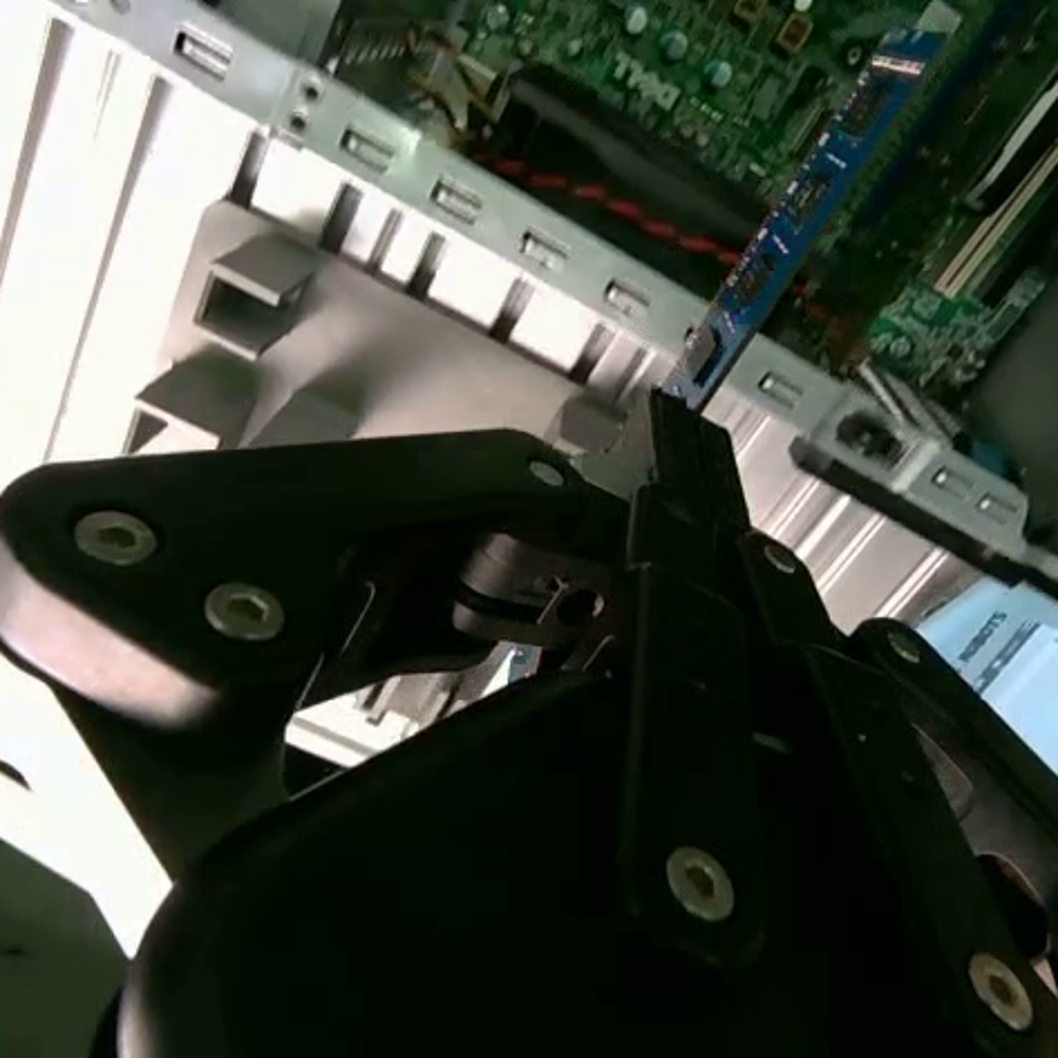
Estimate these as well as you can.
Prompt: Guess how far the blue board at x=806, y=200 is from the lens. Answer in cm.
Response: I'd estimate 16.7 cm.

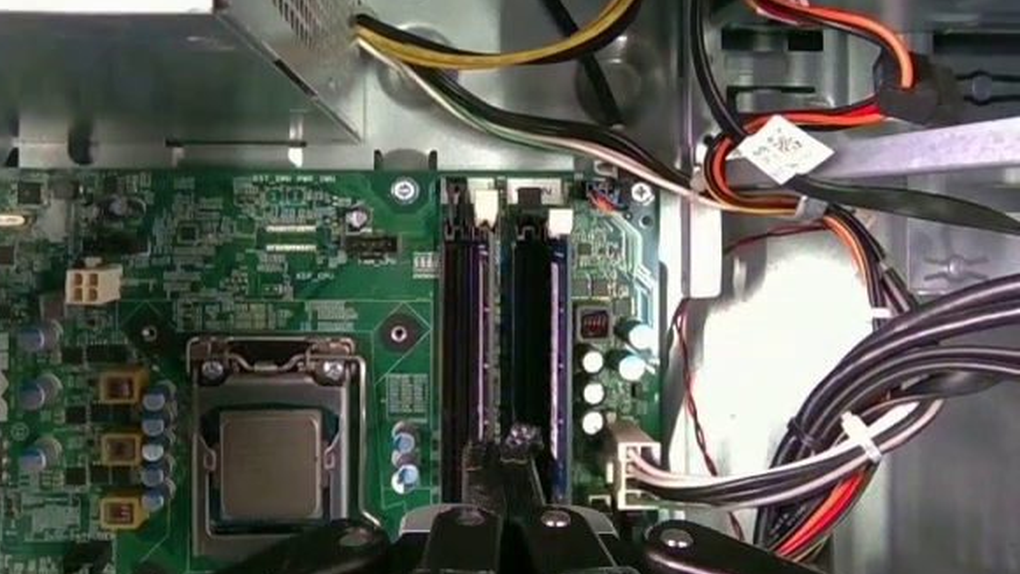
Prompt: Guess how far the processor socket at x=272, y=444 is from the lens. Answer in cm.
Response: I'd estimate 20.3 cm.

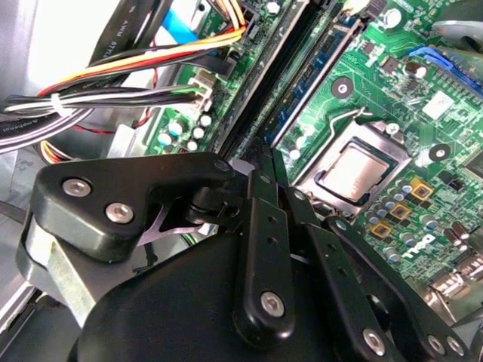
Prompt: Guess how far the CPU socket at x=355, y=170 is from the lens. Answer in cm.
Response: I'd estimate 18.1 cm.

